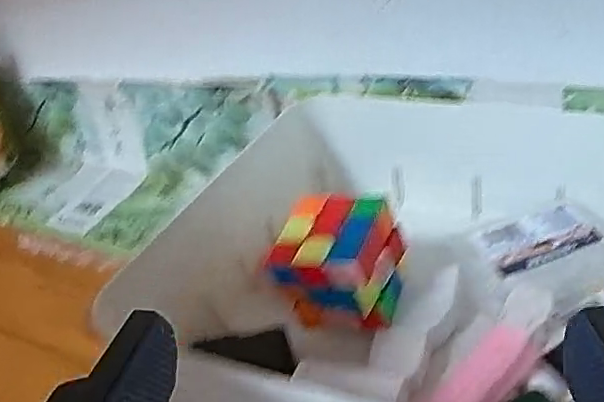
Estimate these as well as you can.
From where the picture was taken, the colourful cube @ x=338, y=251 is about 309 millimetres away.
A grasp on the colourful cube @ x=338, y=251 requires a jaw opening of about 70 millimetres.
